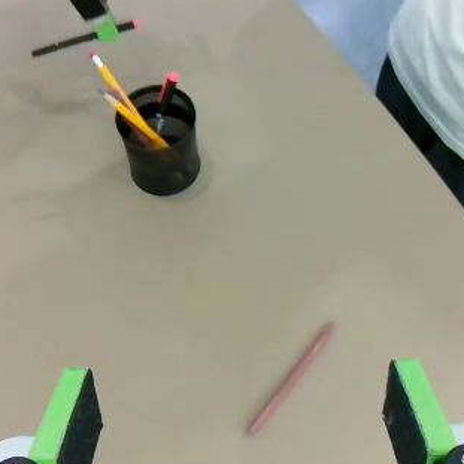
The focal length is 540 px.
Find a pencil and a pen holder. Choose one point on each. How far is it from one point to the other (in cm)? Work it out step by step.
Pencil: at (327, 330), depth ≈ 54.2 cm
Pen holder: at (161, 172), depth ≈ 56.7 cm
Offset across the image ≈ 23.7 cm
Depth offset = 56.7 - 54.2 = 2.5 cm
Straight-line distance = √(offset across the image² + depth offset²) = √(23.7² + 2.5²) = 23.8 cm
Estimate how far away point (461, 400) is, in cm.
51.3
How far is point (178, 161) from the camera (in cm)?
55.9
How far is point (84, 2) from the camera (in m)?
0.509
